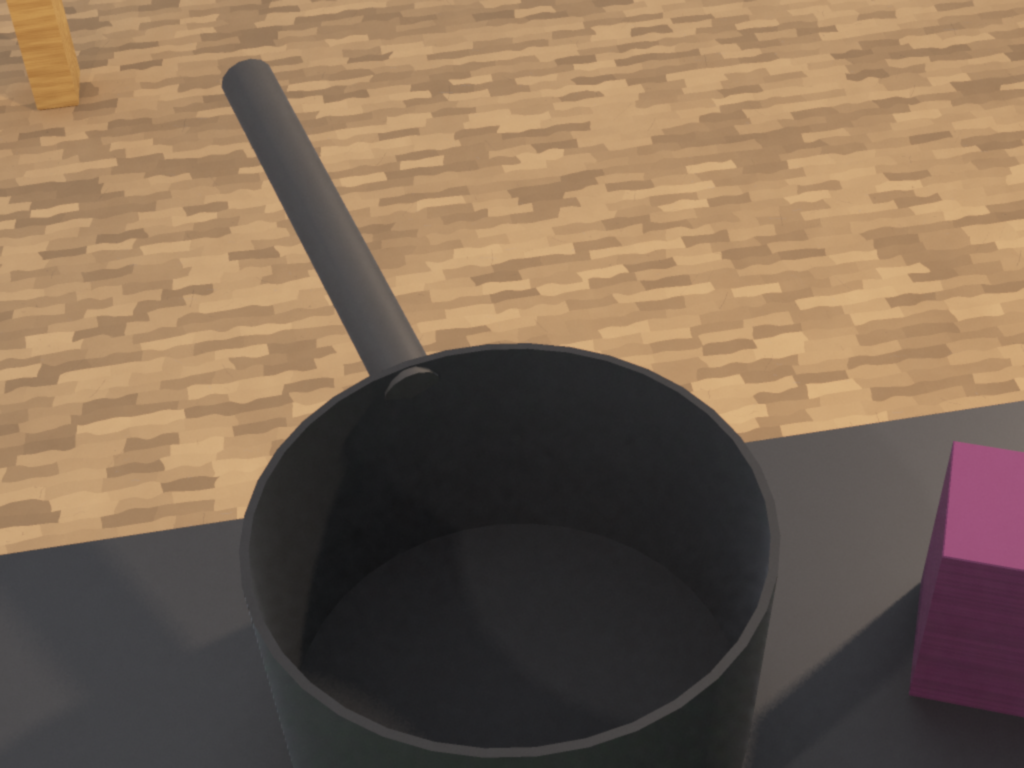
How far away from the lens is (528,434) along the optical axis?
0.593 m

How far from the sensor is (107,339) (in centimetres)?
193.5

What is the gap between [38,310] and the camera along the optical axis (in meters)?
1.977

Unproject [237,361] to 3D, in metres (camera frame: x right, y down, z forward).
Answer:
(-0.326, -0.027, 1.899)

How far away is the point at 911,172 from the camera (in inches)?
83.48

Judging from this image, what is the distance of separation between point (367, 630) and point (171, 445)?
49.46 inches

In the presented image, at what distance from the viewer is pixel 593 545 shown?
0.617 metres

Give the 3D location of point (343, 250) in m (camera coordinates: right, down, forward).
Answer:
(-0.062, -0.049, 0.591)

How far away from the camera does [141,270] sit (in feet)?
6.648

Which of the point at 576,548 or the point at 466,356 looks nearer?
the point at 466,356

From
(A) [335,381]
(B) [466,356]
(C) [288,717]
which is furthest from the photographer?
(A) [335,381]

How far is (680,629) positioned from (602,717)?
1.89 inches

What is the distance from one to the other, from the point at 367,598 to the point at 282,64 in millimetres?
1860

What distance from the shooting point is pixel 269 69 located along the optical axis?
65.2cm

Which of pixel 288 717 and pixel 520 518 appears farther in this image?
pixel 520 518

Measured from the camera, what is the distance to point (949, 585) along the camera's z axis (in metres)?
0.523

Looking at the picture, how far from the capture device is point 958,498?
1.744 feet

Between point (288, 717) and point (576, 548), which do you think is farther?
point (576, 548)

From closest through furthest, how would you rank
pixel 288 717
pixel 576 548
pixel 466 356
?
pixel 288 717 → pixel 466 356 → pixel 576 548

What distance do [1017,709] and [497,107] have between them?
5.857 feet

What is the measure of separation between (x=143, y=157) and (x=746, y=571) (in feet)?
5.895

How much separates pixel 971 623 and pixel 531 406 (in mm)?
170

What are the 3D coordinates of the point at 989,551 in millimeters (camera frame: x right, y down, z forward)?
(154, 54, 515)
